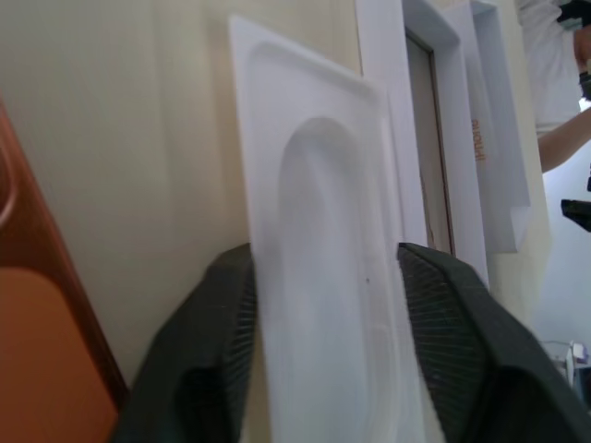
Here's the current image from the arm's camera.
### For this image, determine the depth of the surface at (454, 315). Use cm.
Its depth is about 6.9 cm.

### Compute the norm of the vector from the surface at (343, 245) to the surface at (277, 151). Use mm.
Around 49 mm.

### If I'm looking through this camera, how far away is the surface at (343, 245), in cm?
The surface at (343, 245) sits about 13.8 cm away.

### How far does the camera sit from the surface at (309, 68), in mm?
The camera is 125 mm from the surface at (309, 68).

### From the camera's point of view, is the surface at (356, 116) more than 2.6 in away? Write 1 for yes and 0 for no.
1

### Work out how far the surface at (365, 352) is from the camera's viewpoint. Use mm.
Somewhere near 141 mm.

